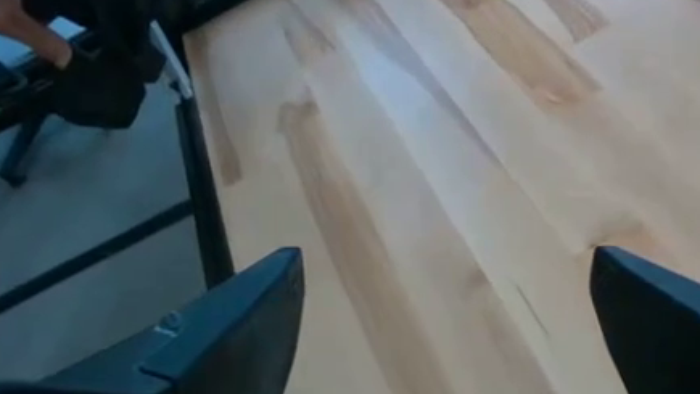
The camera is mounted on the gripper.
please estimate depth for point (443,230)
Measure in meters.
I'd estimate 0.315 meters.

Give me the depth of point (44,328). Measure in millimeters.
I'd say 1566 millimeters.

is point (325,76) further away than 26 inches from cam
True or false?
false

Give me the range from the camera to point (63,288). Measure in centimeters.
I'd say 163.1 centimeters.

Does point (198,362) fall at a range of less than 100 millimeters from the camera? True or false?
true

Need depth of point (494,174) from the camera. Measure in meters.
It's 0.323 meters away.

